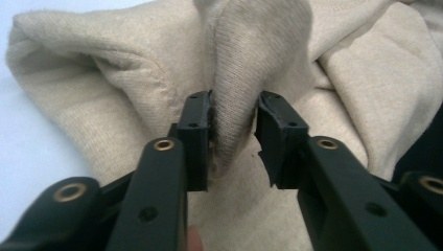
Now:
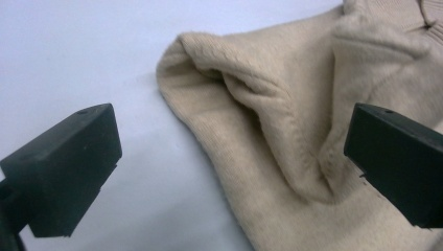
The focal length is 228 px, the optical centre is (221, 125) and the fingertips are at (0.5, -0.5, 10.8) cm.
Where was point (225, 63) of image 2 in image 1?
[75, 41]
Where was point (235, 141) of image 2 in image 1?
[110, 129]
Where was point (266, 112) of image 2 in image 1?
[130, 87]
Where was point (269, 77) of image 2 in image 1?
[128, 48]
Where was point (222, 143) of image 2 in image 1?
[90, 134]
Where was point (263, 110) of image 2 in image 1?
[127, 85]
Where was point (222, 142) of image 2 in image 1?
[90, 133]
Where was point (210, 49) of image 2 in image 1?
[53, 27]
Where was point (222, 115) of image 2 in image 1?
[97, 104]
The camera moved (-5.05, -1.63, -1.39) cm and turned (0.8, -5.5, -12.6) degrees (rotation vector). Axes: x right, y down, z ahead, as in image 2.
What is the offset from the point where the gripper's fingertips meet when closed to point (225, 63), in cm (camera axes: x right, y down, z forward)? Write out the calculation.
In image 1: (75, 41)
Lens distortion: small
Corrected for the turn = (75, 41) rotated by (-0.8, 5.5, 12.6) degrees = (124, 23)
Shift in x = 124 − 225 = -101 px
Pixels from centre = 124 − 221 = -97 px
Depth = (focal length × move right − pixels from centre × move ahead) / shift = (228 × (-5.05) − (-97) × (-1.39)) / (-101) = (-1151.4 − 134.83) / (-101) = -1286.23 / (-101) = 12.7 cm
Right of the camera = (x − centre x) × depth / focal length = (225 − 221) × 12.7 / 228 = 0.2 cm
Down from the camera = (y − centre y) × depth / focal length = (63 − 125) × 12.7 / 228 = -3.5 cm
From the fingertips = (right, down, depth) − fingertips = (0.2, -3.5, 12.7) − (0.5, -0.5, 10.8) = (-0.3, -3.0, 1.9) cm
Between the fingers? no
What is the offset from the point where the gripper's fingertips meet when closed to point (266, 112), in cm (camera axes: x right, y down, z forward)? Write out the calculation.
In image 1: (130, 87)
Lens distortion: small
Corrected for the turn = (130, 87) rotated by (-0.8, 5.5, 12.6) degrees = (164, 75)
Shift in x = 164 − 266 = -102 px
Pixels from centre = 164 − 221 = -57 px
Depth = (focal length × move right − pixels from centre × move ahead) / shift = (228 × (-5.05) − (-57) × (-1.39)) / (-102) = (-1151.4 − 79.23) / (-102) = -1230.63 / (-102) = 12.1 cm
Right of the camera = (x − centre x) × depth / focal length = (266 − 221) × 12.1 / 228 = 2.4 cm
Down from the camera = (y − centre y) × depth / focal length = (112 − 125) × 12.1 / 228 = -0.7 cm
From the fingertips = (right, down, depth) − fingertips = (2.4, -0.7, 12.1) − (0.5, -0.5, 10.8) = (1.9, -0.2, 1.3) cm
Between the fingers? maybe
